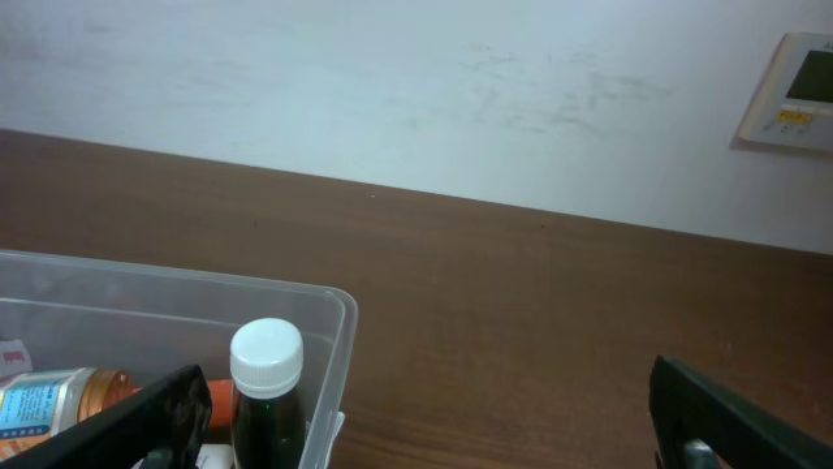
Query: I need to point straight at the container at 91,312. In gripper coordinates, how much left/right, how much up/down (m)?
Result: 0.198 m to the left, then 0.079 m down
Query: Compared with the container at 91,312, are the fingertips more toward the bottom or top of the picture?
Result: bottom
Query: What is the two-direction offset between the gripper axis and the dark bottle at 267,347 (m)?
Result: 0.062 m to the left, then 0.046 m down
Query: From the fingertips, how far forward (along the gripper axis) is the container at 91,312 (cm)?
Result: ~14.0 cm
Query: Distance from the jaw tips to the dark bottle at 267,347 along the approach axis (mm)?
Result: ~69 mm
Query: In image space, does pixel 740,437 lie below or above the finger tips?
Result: below
